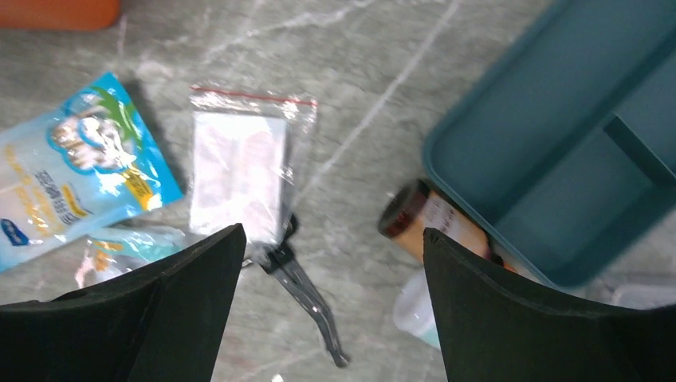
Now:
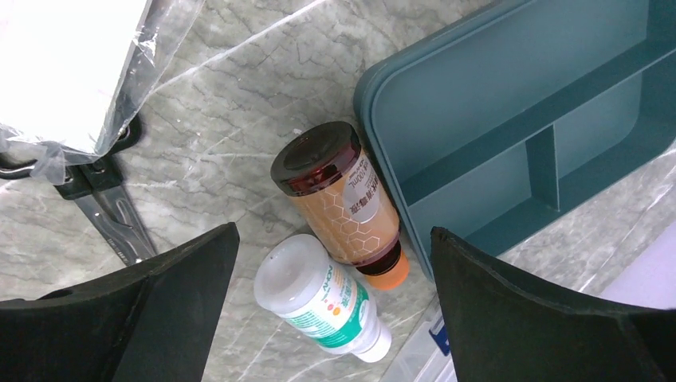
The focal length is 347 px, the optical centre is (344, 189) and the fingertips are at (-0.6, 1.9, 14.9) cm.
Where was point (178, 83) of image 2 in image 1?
[309, 189]
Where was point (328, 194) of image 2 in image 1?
[414, 232]
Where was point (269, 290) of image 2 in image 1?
[401, 315]
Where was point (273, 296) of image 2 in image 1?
[404, 318]
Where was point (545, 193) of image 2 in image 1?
[662, 175]
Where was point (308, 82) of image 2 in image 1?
[386, 160]
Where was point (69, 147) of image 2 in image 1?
[264, 242]
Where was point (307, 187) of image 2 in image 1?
[400, 231]
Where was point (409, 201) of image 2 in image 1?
[492, 220]
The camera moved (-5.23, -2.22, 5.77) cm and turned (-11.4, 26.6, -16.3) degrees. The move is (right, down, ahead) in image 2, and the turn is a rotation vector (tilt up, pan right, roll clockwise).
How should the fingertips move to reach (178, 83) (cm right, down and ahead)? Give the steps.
Match in image 1: (309, 189)
Lens distortion: small
Corrected for the turn = (309, 189) rotated by (11.4, -26.6, 16.3) degrees = (136, 74)
Parallax in x = 136 - 178 = -42 px
Pixels from centre = 136 - 344 = -208 px
Depth = (focal length * move right - pixels from centre * move ahead) / parallax = (347 * (-5.23) - (-208) * 5.77) / (-42) = (-1814.81 - (-1200.16)) / (-42) = -614.65 / (-42) = 14.6 cm
Right of the camera = (x - centre x) * depth / focal length = (178 - 344) * 14.6 / 347 = -7.0 cm
Down from the camera = (y - centre y) * depth / focal length = (83 - 189) * 14.6 / 347 = -4.5 cm
Offset = (right, down, depth) - fingertips = (-7.0, -4.5, 14.6) - (-0.6, 1.9, 14.9) = (-6.4, -6.4, -0.3) cm
If I closed now, would that point be between the fingertips? no
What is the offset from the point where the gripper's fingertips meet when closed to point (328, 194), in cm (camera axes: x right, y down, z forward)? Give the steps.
Match in image 1: (414, 232)
Lens distortion: small
Corrected for the turn = (414, 232) rotated by (11.4, -26.6, 16.3) degrees = (246, 157)
Parallax in x = 246 - 328 = -82 px
Pixels from centre = 246 - 344 = -98 px
Depth = (focal length * move right - pixels from centre * move ahead) / parallax = (347 * (-5.23) - (-98) * 5.77) / (-82) = (-1814.81 - (-565.46)) / (-82) = -1249.35 / (-82) = 15.2 cm
Right of the camera = (x - centre x) * depth / focal length = (328 - 344) * 15.2 / 347 = -0.7 cm
Down from the camera = (y - centre y) * depth / focal length = (194 - 189) * 15.2 / 347 = 0.2 cm
Offset = (right, down, depth) - fingertips = (-0.7, 0.2, 15.2) - (-0.6, 1.9, 14.9) = (-0.1, -1.7, 0.3) cm
If I closed now, would that point be between the fingertips? maybe
